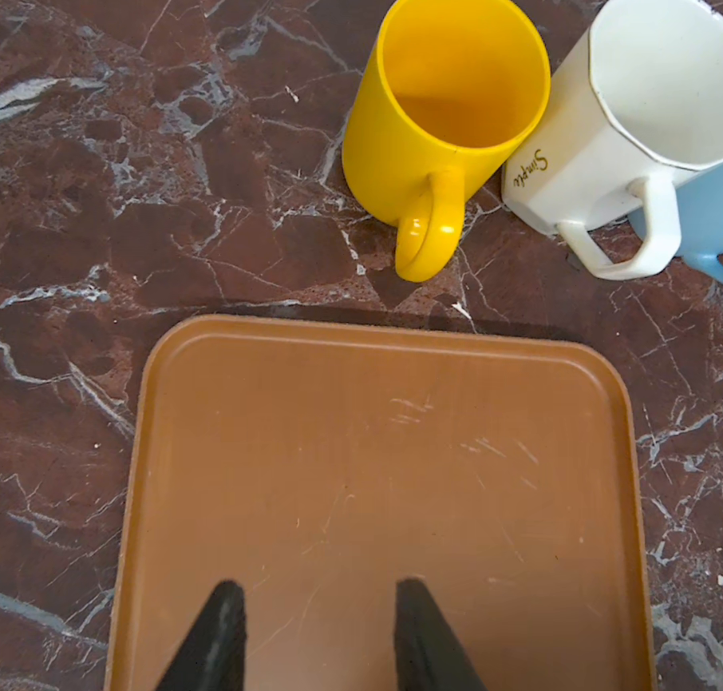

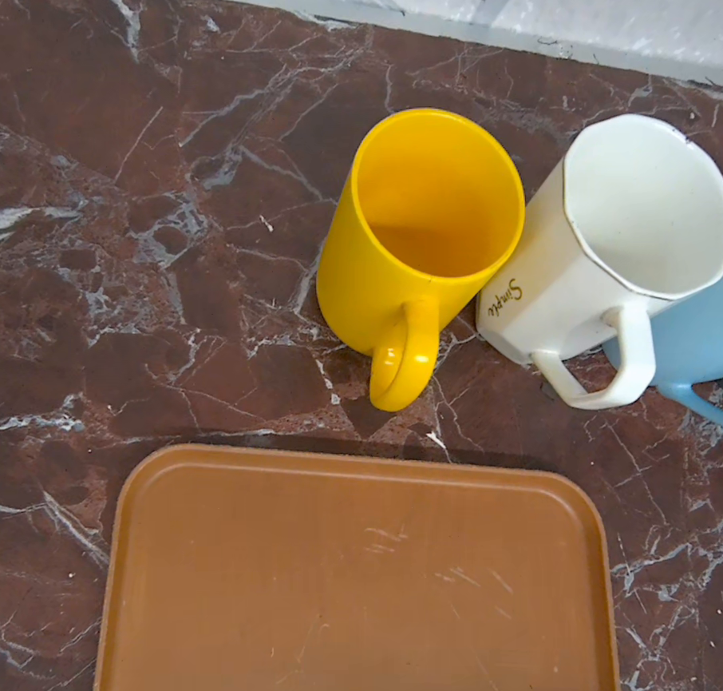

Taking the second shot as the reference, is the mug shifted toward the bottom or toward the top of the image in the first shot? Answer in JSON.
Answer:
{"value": "toward the top"}
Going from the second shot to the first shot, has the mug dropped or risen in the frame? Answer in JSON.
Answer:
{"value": "risen"}
